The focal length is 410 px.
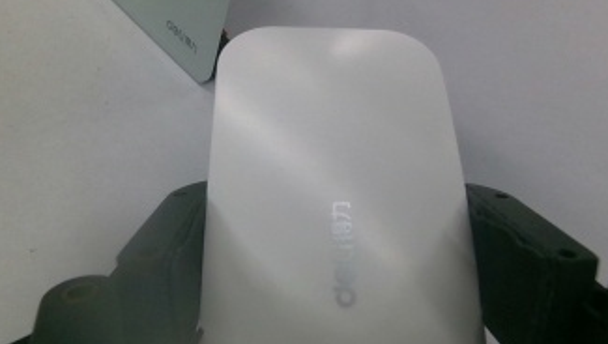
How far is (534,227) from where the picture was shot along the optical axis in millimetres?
76

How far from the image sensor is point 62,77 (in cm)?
17.9

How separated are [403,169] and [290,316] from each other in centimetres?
3.9

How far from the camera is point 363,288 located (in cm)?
8.0

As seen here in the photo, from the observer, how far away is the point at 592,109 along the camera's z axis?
200 millimetres

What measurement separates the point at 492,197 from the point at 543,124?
12.8 cm

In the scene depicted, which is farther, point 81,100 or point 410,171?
point 81,100

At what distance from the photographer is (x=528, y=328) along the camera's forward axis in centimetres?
7.2

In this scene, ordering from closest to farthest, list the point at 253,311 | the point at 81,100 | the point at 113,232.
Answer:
1. the point at 253,311
2. the point at 113,232
3. the point at 81,100

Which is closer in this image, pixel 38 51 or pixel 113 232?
pixel 113 232

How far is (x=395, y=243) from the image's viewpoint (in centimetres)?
8.3

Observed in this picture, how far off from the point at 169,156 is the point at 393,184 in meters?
0.11

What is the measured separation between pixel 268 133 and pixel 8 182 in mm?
121

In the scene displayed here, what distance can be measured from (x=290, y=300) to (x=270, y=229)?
0.01 metres

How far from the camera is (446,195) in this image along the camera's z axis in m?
0.09

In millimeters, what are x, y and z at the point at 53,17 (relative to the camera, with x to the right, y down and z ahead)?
(-122, -75, 197)

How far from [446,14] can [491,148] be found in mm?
88

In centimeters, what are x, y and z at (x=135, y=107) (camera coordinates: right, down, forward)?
(-7.2, -2.8, 17.5)

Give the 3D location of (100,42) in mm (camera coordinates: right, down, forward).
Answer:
(-96, -61, 191)

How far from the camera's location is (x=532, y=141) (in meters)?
0.19

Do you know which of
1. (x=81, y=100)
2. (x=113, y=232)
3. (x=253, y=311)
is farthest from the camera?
(x=81, y=100)

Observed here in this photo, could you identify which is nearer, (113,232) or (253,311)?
(253,311)

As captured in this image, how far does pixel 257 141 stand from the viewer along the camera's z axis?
9.2 centimetres
